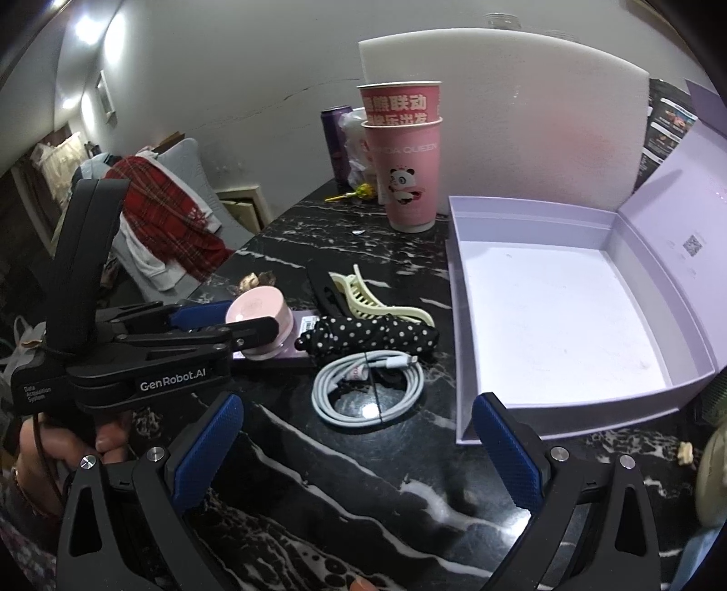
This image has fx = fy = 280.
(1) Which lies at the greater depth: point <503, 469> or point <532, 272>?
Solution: Point <532, 272>.
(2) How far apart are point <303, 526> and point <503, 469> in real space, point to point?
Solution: Approximately 129 mm.
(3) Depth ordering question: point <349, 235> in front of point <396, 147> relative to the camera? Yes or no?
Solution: No.
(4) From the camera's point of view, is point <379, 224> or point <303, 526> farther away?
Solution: Point <379, 224>.
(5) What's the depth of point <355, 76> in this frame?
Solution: Approximately 449 mm.
